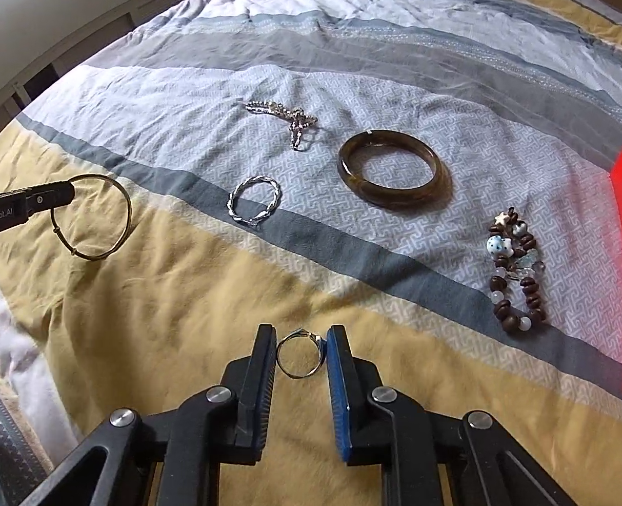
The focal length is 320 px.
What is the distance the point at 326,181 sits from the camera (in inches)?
8.30

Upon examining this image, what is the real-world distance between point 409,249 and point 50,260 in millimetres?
294

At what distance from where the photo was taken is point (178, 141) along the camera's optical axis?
0.875ft

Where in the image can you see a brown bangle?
(389, 171)

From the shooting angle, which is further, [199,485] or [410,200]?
[410,200]

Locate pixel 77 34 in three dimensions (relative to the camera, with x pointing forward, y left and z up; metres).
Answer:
(0.826, 0.993, 0.945)

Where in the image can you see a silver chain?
[286, 114]

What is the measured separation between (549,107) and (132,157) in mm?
453

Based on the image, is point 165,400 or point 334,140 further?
point 334,140

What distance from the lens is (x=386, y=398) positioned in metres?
0.07

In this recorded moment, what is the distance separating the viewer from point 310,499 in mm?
110

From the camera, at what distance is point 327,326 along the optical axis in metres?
0.16

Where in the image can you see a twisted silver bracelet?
(253, 201)

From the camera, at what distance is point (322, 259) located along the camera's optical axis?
0.594 ft

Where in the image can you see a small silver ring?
[294,374]

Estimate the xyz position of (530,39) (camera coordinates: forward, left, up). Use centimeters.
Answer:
(39.3, -43.1, 41.2)

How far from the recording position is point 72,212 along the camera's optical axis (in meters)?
0.24

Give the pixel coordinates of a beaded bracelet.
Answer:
(517, 263)

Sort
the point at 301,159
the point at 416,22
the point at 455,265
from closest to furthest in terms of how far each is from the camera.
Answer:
1. the point at 455,265
2. the point at 301,159
3. the point at 416,22

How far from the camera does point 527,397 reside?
12.3 centimetres

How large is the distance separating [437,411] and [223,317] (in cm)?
12.2

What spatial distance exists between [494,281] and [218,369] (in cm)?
15.8
